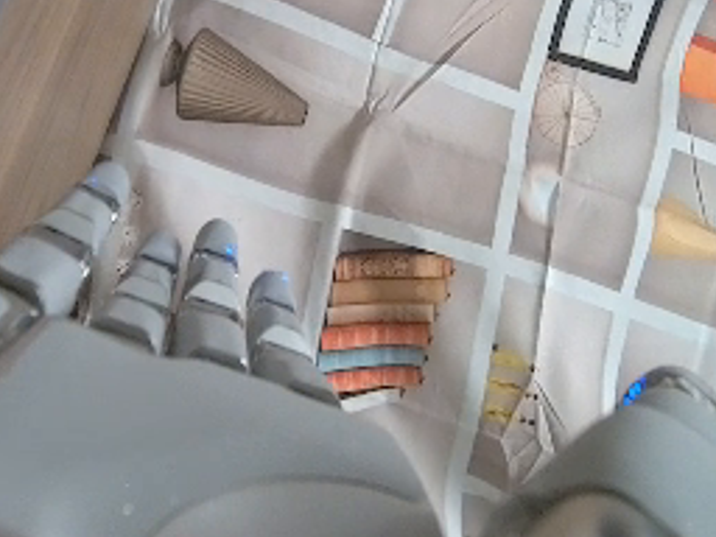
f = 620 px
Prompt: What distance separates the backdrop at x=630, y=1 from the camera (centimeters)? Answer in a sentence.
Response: Measured from the camera, the backdrop at x=630, y=1 is 63.2 centimeters away.

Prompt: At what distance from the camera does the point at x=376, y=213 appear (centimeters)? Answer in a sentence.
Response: Looking through the camera, the point at x=376, y=213 is about 57.0 centimeters away.

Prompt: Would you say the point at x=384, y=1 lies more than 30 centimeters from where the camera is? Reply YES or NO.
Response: YES.

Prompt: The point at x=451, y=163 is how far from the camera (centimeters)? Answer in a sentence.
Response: In camera coordinates, the point at x=451, y=163 has a depth of 58.5 centimeters.

